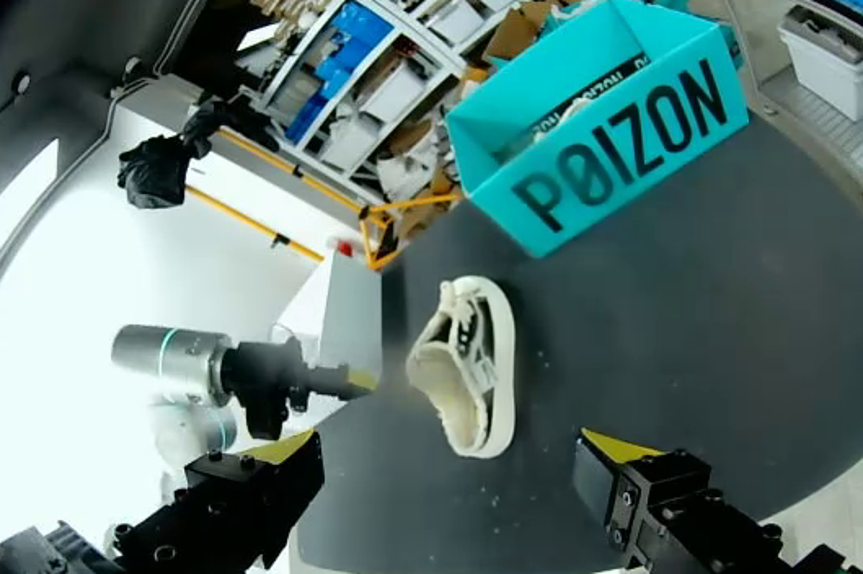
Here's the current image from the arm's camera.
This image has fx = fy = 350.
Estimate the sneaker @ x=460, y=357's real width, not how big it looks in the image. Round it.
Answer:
14 cm.
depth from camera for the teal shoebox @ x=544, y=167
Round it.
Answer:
36 cm.
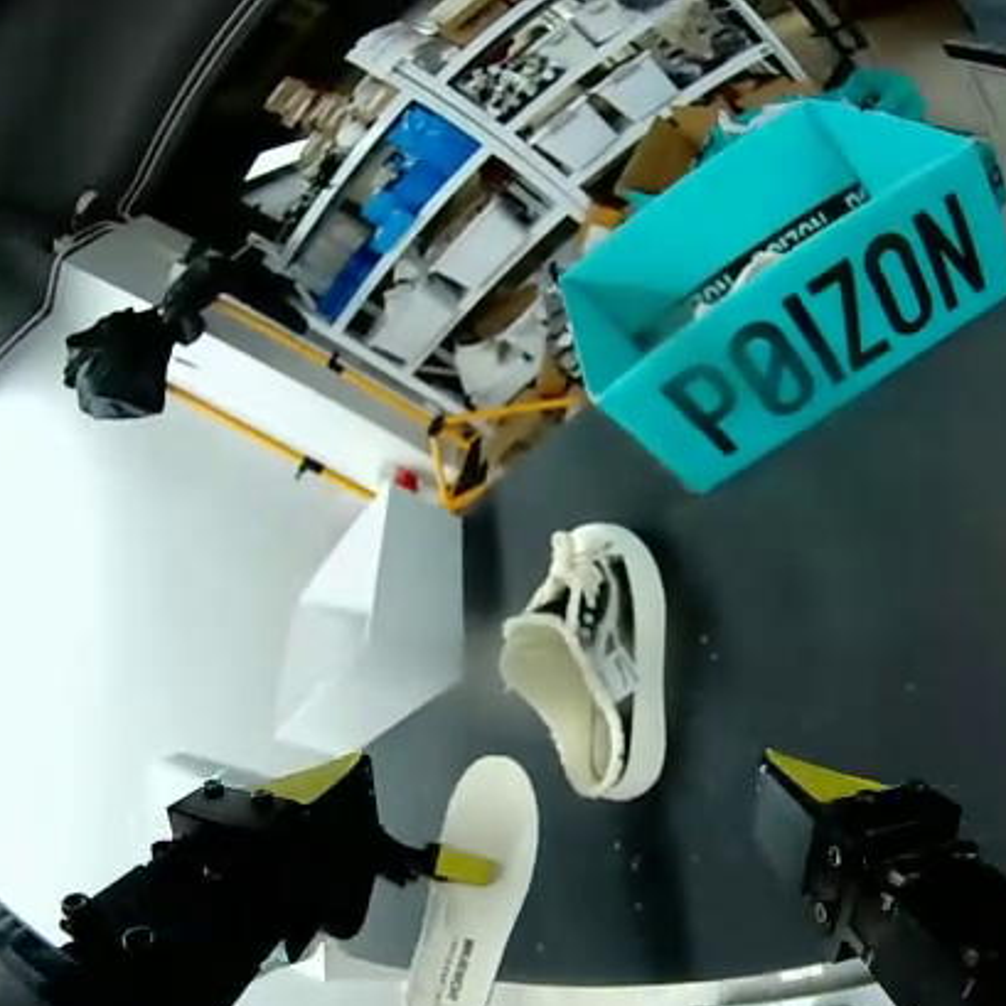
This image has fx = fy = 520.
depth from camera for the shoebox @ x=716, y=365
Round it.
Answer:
36 cm.
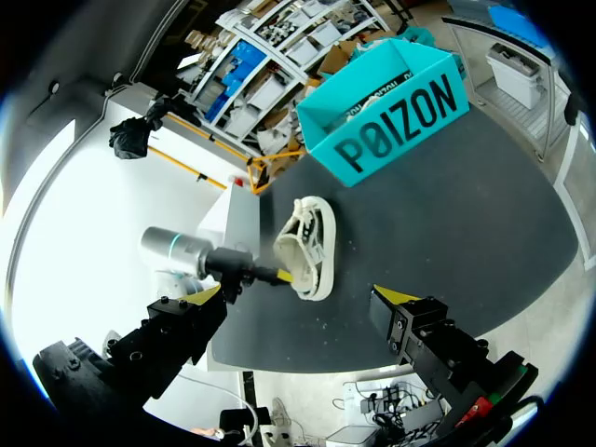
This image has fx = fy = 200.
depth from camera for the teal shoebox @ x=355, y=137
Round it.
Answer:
36 cm.
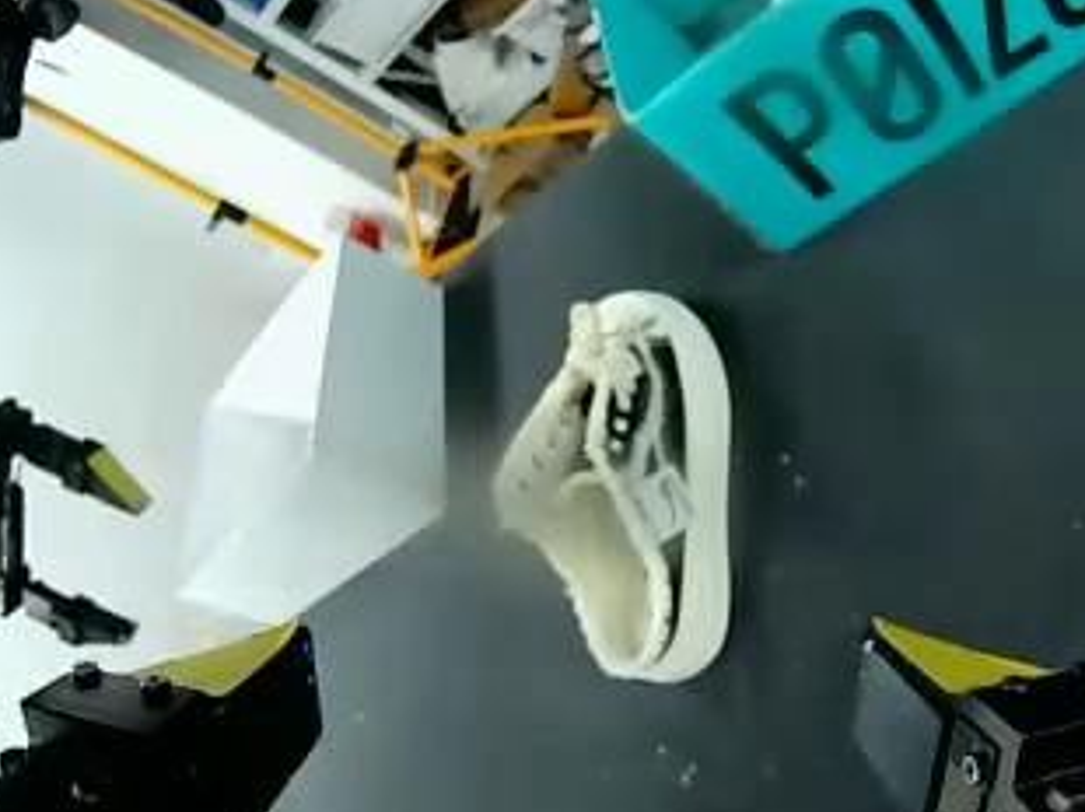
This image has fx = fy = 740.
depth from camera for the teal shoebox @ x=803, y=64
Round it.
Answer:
36 cm.
